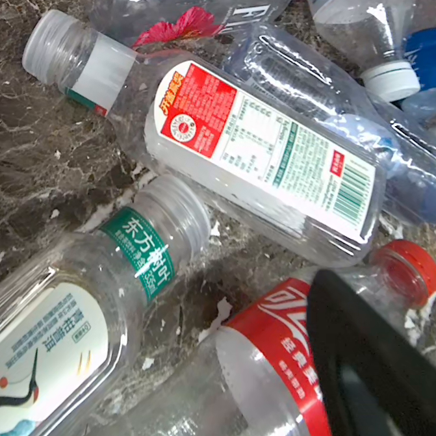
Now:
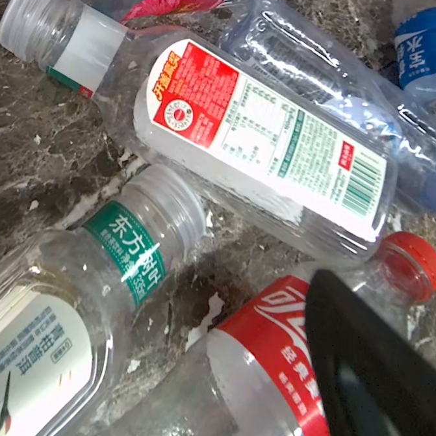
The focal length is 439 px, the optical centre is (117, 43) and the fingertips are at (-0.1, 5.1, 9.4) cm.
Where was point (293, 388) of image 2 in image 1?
[292, 375]
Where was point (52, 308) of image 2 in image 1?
[73, 295]
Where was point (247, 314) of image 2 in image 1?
[252, 312]
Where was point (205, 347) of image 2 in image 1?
[213, 342]
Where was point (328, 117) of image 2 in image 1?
[323, 131]
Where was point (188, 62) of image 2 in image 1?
[190, 81]
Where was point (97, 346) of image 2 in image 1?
[113, 341]
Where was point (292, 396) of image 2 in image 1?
[291, 381]
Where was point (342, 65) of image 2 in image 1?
[335, 83]
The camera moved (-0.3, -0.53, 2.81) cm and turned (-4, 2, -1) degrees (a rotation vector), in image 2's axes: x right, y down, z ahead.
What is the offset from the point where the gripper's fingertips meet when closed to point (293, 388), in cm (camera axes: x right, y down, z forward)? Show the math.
Match in image 1: (292, 375)
Lens distortion: small
Corrected for the turn = (292, 375) rotated by (4, -2, 1) degrees = (261, 328)
Parallax in y = 328 - 388 = -60 px
Pixels from centre = 328 - 43 = 285 px
Depth = (focal length × move down - pixels from centre × move ahead) / parallax = (439 × (-0.53) - 285 × 2.81) / (-60) = (-232.67 - 800.85) / (-60) = -1033.52 / (-60) = 17.2 cm
Right of the camera ≈ 6.9 cm
Down from the camera ≈ 12.7 cm
Offset = (right, down, depth) - fingertips = (6.9, 12.7, 17.2) - (-0.1, 5.1, 9.4) = (7.0, 7.6, 7.8) cm
Between the fingers? no
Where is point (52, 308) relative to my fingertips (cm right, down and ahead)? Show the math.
Match in image 1: (73, 295)
Lens distortion: small
Corrected for the turn = (73, 295) rotated by (4, -2, 1) degrees = (55, 256)
Parallax in y = 256 - 308 = -52 px
Pixels from centre = 256 - 43 = 213 px
Depth = (focal length × move down - pixels from centre × move ahead) / parallax = (439 × (-0.53) - 213 × 2.81) / (-52) = (-232.67 - 598.53) / (-52) = -831.2 / (-52) = 16.0 cm
Right of the camera ≈ -2.4 cm
Down from the camera ≈ 9.1 cm
Offset = (right, down, depth) - fingertips = (-2.4, 9.1, 16.0) - (-0.1, 5.1, 9.4) = (-2.3, 4.0, 6.6) cm
Between the fingers? no
